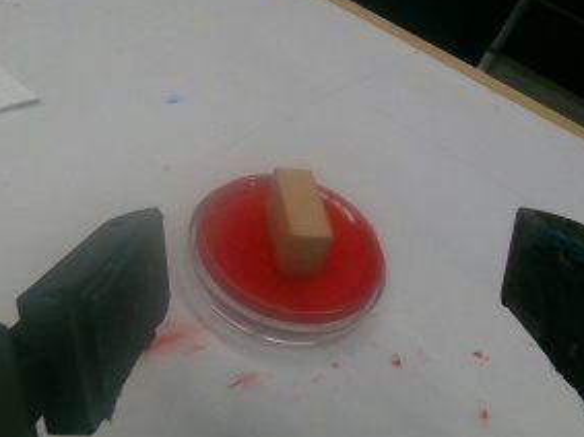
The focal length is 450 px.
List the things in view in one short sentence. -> In view are a wooden block, a round clear-rimmed dish with red in it, two dark gripper fingers, and a table with coloured smudges.
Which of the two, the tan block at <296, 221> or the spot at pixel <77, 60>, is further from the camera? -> spot at pixel <77, 60>
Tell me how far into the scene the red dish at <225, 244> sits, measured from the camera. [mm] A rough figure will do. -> 165
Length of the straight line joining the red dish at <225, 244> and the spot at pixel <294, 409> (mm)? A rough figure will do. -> 62
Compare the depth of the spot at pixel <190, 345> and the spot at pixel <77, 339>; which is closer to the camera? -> spot at pixel <77, 339>
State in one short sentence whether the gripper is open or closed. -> The gripper is open.
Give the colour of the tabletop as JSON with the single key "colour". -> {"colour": "white"}
